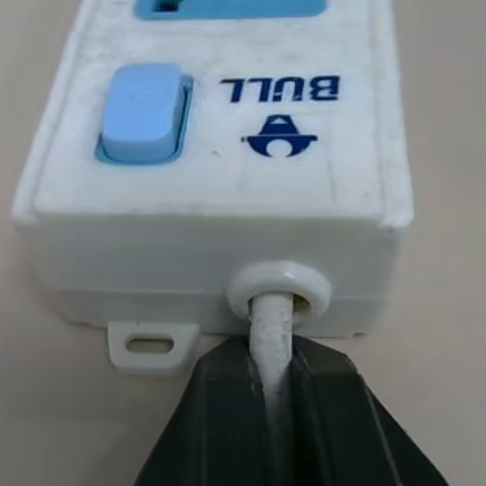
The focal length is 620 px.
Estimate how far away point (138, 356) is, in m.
0.108
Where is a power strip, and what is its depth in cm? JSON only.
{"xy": [215, 165], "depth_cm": 9.1}
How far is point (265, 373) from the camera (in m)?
0.088
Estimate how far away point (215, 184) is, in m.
0.089
